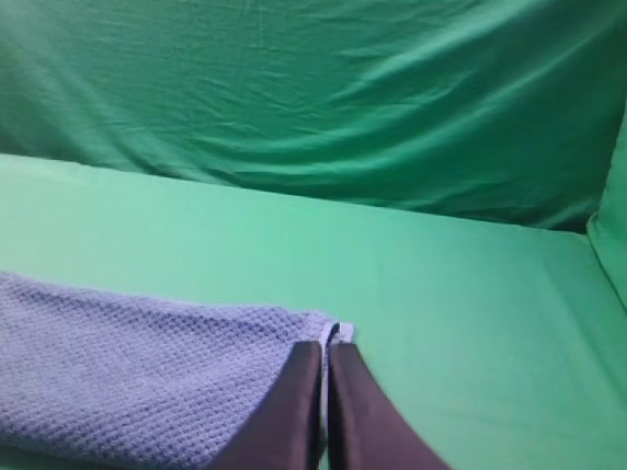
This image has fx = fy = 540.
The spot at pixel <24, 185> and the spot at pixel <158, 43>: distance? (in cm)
31.2 cm.

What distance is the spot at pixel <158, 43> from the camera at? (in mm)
817 mm.

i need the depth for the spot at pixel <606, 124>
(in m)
0.697 m.

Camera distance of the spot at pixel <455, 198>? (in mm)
812 mm.

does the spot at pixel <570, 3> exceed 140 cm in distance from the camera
No.

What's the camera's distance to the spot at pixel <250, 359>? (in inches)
20.3 in.

